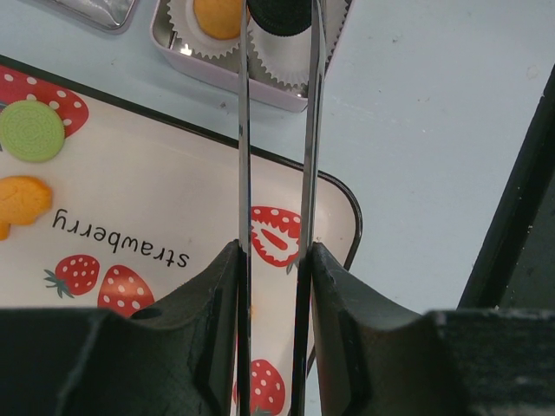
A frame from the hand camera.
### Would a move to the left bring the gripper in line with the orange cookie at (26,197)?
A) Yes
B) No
A)

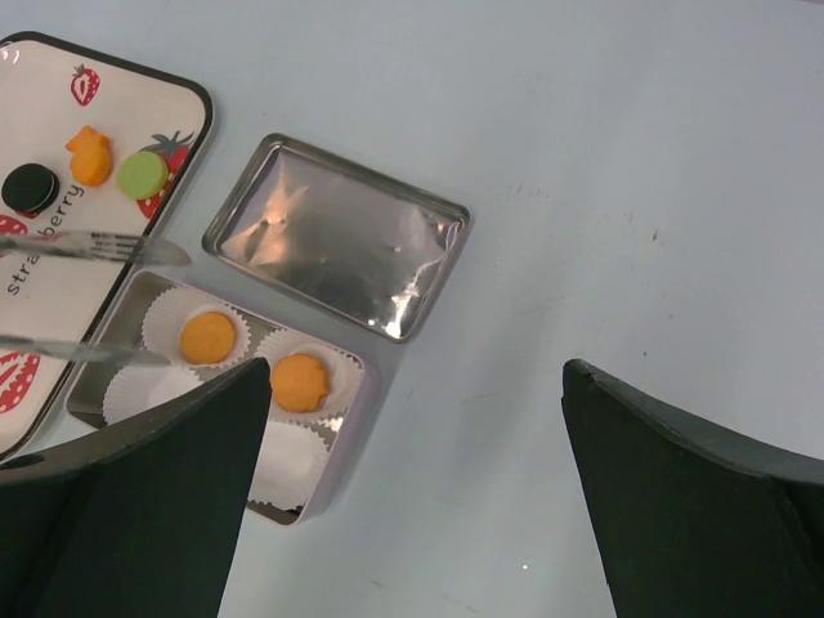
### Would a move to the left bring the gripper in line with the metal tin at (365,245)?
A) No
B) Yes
B)

